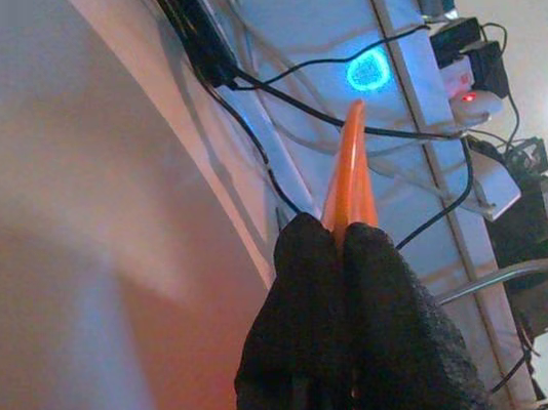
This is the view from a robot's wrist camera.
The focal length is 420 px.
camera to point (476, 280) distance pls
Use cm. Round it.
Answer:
Roughly 53cm.
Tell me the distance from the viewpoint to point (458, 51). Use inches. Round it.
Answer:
Roughly 22in.
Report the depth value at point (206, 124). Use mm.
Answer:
Roughly 314mm.
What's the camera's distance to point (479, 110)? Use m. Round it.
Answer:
Roughly 0.52m.
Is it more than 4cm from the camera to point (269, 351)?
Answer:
Yep.
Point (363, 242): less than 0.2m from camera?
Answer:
Yep.
